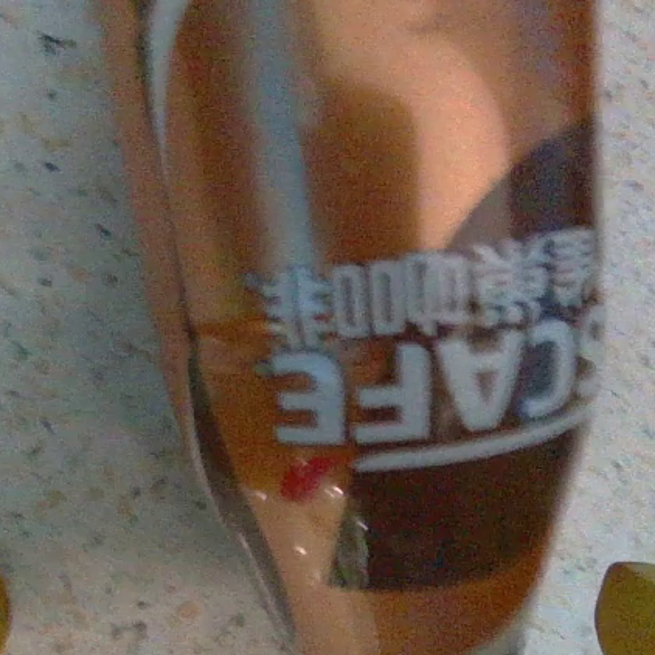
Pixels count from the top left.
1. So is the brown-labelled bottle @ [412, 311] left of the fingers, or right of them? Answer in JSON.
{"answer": "right"}
